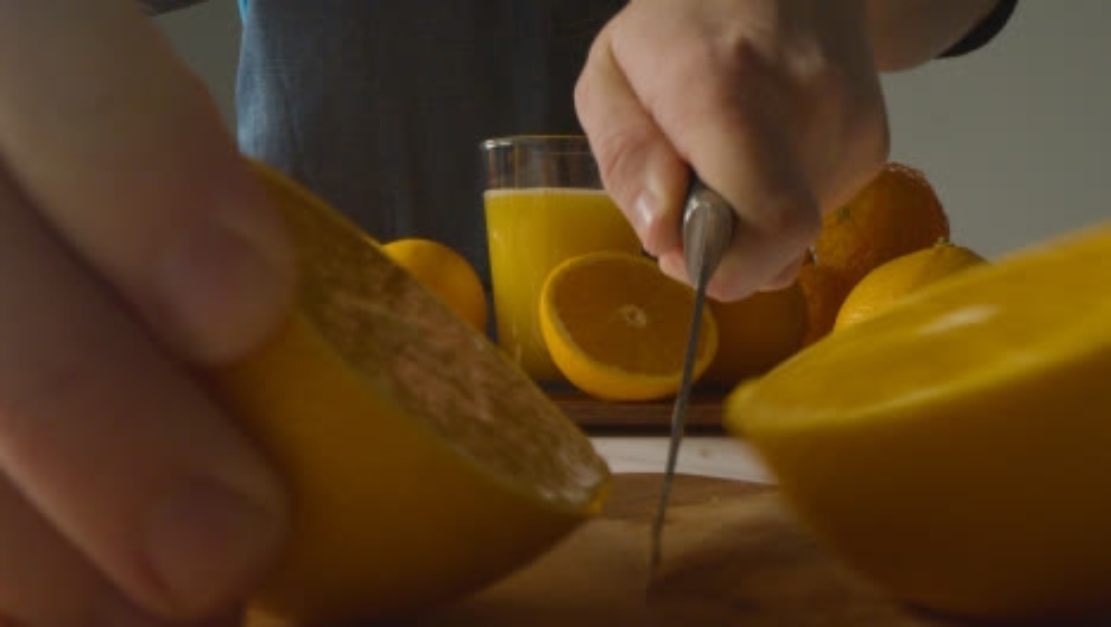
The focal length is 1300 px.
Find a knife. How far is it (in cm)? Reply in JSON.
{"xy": [701, 271], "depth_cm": 41.0}
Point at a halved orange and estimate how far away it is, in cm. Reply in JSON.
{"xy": [620, 326], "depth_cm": 55.3}
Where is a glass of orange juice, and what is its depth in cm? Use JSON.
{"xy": [542, 231], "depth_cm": 61.1}
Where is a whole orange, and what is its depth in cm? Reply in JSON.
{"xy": [903, 279], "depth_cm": 51.4}
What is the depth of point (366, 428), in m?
0.28
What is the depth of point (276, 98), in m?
0.71
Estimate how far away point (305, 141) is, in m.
0.72
